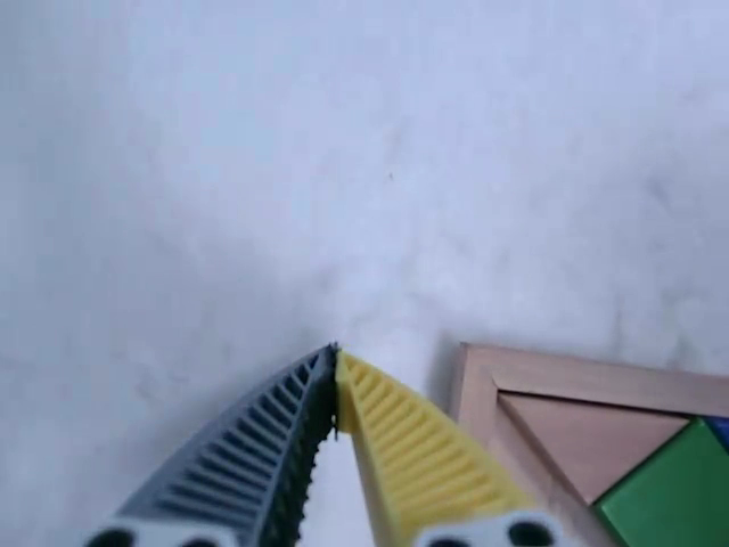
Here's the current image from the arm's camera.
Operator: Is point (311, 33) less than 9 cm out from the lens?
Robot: No.
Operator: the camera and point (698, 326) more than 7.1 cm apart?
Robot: Yes.
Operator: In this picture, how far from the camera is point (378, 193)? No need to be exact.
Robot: 12 cm.
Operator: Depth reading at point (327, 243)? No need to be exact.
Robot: 12 cm.
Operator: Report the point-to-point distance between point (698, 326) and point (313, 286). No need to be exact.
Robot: 9 cm.
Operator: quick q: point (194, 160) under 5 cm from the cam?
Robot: No.
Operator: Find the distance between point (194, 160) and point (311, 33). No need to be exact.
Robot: 4 cm.
